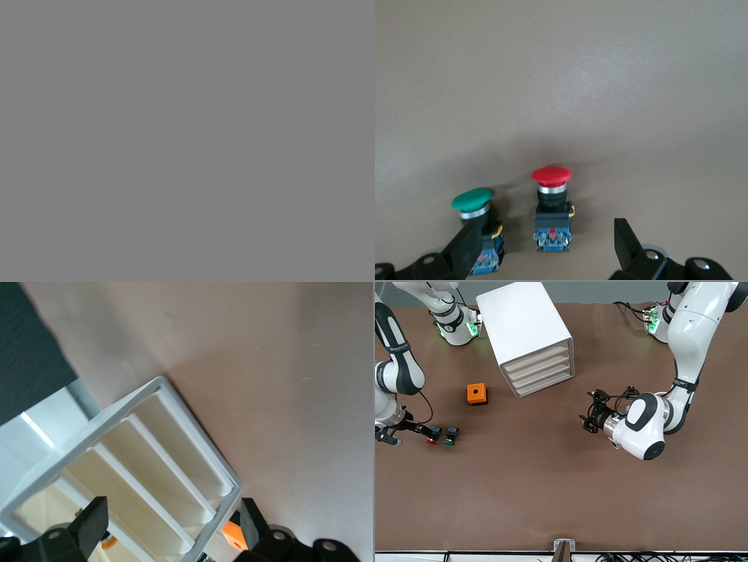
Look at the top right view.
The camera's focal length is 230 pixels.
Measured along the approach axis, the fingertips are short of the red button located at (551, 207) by 53 millimetres.
